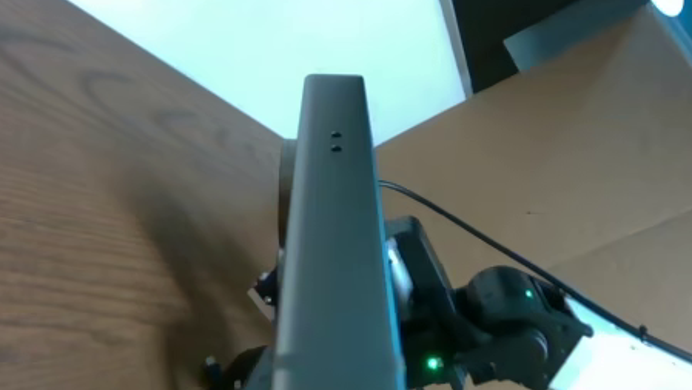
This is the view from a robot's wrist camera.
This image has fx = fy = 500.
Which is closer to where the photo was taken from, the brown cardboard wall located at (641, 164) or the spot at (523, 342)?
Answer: spot at (523, 342)
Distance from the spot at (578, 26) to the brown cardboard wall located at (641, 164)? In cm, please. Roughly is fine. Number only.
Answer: 32
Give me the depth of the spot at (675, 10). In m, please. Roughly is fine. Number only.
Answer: 2.89
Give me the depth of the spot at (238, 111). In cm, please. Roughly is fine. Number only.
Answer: 84
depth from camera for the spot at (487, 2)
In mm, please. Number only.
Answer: 943
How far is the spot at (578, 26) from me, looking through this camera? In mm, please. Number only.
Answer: 1052
